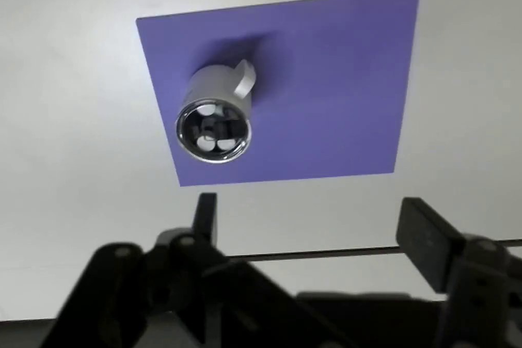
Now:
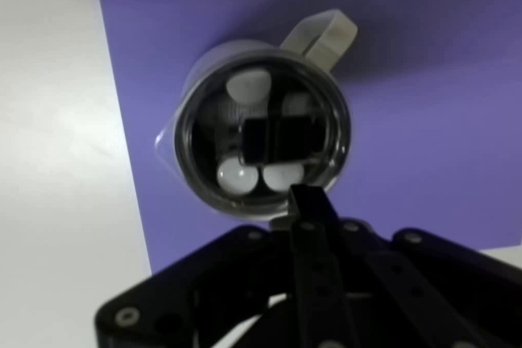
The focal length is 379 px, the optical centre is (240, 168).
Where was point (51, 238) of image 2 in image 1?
[125, 160]
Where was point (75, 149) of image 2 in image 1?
[134, 117]
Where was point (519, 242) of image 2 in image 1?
[392, 170]
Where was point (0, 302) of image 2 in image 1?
[101, 190]
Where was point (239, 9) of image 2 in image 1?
[214, 48]
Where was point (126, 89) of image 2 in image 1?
[158, 88]
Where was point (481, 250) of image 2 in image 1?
[369, 174]
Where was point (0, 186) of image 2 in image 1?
[98, 134]
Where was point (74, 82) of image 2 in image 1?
[132, 85]
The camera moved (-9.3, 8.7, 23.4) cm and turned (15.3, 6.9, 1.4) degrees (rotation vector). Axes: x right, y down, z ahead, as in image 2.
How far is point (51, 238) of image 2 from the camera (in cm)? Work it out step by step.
Same point in image 1: (125, 160)
Lens distortion: small
Corrected for the turn = (125, 160) rotated by (-15.3, -6.9, -1.4) degrees = (69, 269)
Parallax in y = 269 - 238 = 31 px
Pixels from centre = 269 - 168 = 101 px
Depth = (focal length * move down - pixels from centre * move ahead) / parallax = (379 * 8.7 - 101 * 23.4) / 31 = (3297.3 - 2363.4) / 31 = 933.9 / 31 = 30.1 cm
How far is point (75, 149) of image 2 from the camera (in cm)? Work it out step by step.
Same point in image 1: (134, 117)
Lens distortion: small
Corrected for the turn = (134, 117) rotated by (-15.3, -6.9, -1.4) degrees = (82, 222)
Parallax in y = 222 - 149 = 73 px
Pixels from centre = 222 - 168 = 54 px
Depth = (focal length * move down - pixels from centre * move ahead) / parallax = (379 * 8.7 - 54 * 23.4) / 73 = (3297.3 - 1263.6) / 73 = 2033.7 / 73 = 27.9 cm
